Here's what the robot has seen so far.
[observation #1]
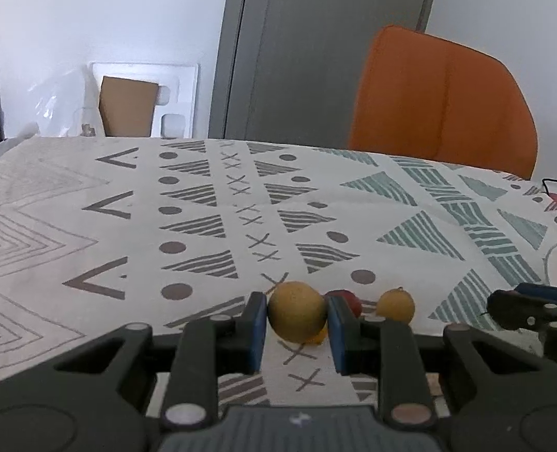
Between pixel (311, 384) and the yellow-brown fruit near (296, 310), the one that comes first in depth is the yellow-brown fruit near (296, 310).
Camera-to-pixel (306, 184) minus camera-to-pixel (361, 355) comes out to 263 millimetres.
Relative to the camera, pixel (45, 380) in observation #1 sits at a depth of 64 millimetres.
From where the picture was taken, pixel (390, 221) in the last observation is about 331 millimetres away.
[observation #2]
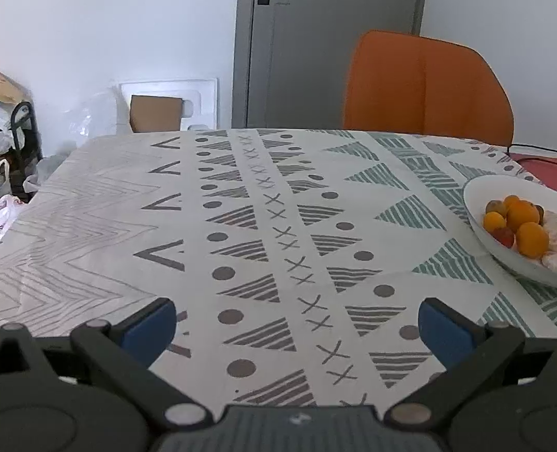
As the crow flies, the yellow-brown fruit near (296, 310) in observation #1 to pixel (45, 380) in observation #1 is 93 millimetres.
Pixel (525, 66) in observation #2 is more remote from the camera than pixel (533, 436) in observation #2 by 953 millimetres.
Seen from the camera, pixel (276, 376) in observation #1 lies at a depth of 192 millimetres.
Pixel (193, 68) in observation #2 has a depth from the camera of 1593 millimetres.
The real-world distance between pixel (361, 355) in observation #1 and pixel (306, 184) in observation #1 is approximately 273 millimetres.
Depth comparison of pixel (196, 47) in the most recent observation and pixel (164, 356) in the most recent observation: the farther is pixel (196, 47) in the most recent observation.
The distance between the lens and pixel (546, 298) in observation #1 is 176 millimetres.
